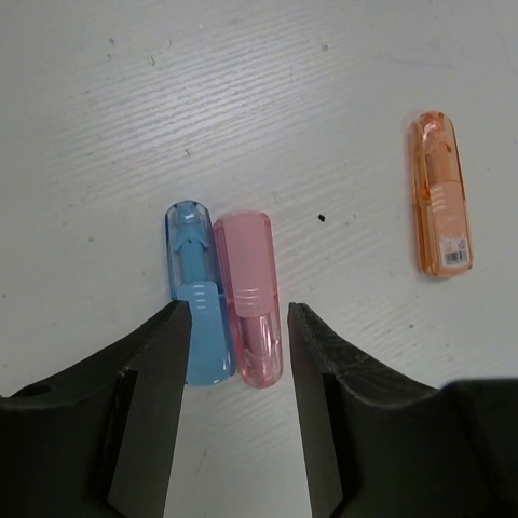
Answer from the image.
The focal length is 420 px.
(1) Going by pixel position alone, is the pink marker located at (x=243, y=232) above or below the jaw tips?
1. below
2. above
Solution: 2
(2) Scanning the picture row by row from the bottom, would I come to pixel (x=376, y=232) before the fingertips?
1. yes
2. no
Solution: 2
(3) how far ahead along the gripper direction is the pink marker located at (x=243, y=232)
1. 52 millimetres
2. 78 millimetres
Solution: 1
